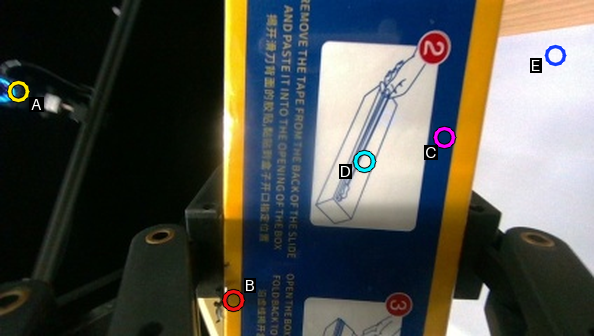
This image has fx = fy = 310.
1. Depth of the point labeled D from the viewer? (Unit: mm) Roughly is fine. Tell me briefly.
Maybe 68 mm.
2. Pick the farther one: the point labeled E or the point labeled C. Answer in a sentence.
The point labeled E sits farther back.
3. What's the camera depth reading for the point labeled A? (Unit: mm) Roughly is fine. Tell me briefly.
Maybe 801 mm.
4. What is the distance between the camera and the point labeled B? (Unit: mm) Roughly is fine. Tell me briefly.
Depth: 75 mm.
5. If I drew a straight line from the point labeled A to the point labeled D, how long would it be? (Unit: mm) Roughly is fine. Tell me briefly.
Roughly 1068 mm.
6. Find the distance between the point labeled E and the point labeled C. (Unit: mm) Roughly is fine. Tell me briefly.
About 323 mm, straight-line.
